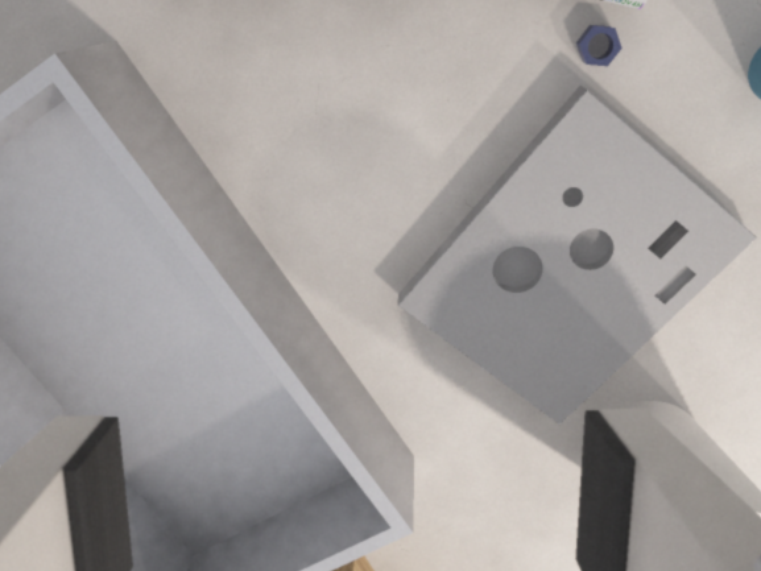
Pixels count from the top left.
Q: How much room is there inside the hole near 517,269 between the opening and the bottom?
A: 0.3 inches
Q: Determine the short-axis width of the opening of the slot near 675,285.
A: 0.3 inches
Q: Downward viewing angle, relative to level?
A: 68 deg
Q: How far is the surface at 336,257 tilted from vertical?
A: 90 deg
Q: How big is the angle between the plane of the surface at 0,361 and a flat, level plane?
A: 90 deg
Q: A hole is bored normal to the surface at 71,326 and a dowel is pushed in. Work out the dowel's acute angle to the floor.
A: 90 deg
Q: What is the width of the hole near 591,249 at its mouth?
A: 0.8 inches
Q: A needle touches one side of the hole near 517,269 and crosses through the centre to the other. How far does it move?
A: 0.9 inches
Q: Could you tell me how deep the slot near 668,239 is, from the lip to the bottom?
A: 0.4 inches
